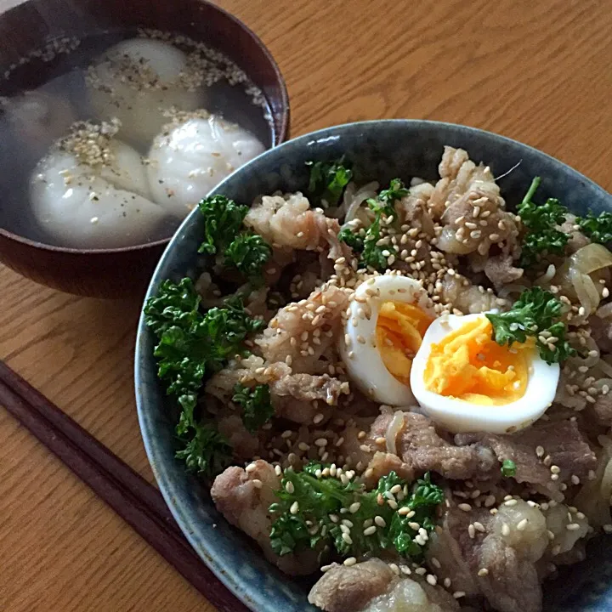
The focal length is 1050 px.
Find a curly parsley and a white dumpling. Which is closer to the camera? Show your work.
Curly parsley: pixel (363, 508), depth ≈ 29.8 cm
White dumpling: pixel (94, 201), depth ≈ 39.2 cm
Compare the depths: 29.8 < 39.2
Closer: curly parsley
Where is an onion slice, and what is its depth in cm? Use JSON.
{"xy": [393, 431], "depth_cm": 30.8}
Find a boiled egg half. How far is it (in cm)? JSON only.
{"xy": [480, 377], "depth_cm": 31.5}
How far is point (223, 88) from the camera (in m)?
0.427
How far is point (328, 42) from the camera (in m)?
0.456
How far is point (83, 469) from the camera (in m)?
0.357
